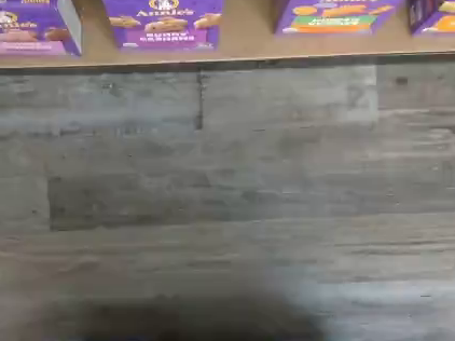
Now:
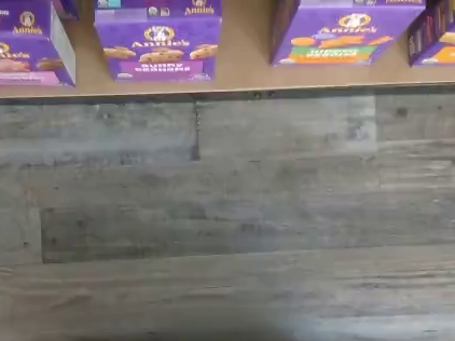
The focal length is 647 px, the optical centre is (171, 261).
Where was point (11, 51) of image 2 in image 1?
[19, 20]
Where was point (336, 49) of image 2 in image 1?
[338, 17]
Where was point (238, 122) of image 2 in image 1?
[242, 91]
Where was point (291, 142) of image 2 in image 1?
[294, 112]
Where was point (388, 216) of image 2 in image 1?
[388, 184]
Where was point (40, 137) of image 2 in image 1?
[47, 107]
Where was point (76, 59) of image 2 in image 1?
[81, 29]
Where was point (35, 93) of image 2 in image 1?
[42, 63]
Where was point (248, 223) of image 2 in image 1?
[251, 192]
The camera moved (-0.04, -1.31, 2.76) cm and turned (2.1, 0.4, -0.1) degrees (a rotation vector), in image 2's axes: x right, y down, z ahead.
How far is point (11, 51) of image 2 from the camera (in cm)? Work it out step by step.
Match in image 1: (19, 20)
Lens distortion: small
Without the rotation = (19, 20) rotated by (-2.1, -0.4, 0.1) degrees = (17, 46)
Parallax in x = 17 - 11 = 6 px, too small to triangulate
Estimated depth ≈ 74.4 cm
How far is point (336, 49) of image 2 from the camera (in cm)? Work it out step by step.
Match in image 1: (338, 17)
Lens distortion: small
Without the rotation = (338, 17) rotated by (-2.1, -0.4, 0.1) degrees = (331, 44)
Parallax in x = 331 - 336 = -5 px, too small to triangulate
Estimated depth ≈ 83.2 cm
